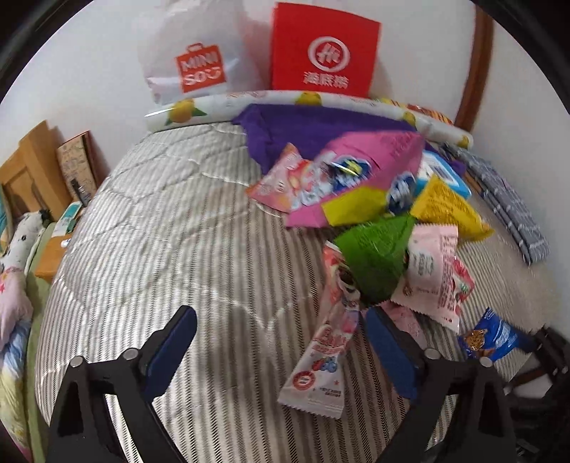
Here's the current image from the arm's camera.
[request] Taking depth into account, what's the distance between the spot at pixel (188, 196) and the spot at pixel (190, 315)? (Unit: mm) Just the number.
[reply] 167
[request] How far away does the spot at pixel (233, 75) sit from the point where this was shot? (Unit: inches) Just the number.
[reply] 12.6
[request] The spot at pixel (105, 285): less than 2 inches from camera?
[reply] no
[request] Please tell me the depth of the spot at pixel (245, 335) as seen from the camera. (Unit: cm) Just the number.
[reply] 14.1
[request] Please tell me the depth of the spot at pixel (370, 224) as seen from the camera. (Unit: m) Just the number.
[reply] 0.134
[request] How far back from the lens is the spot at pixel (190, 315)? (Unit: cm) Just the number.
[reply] 10.3
